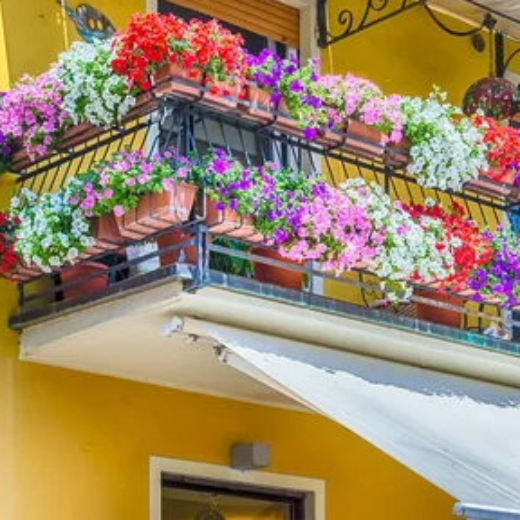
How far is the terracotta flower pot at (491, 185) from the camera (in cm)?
1275.0
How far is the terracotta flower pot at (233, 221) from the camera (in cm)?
1093.0
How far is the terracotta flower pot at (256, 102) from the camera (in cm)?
1116.4
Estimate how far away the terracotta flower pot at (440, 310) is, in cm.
1275.0
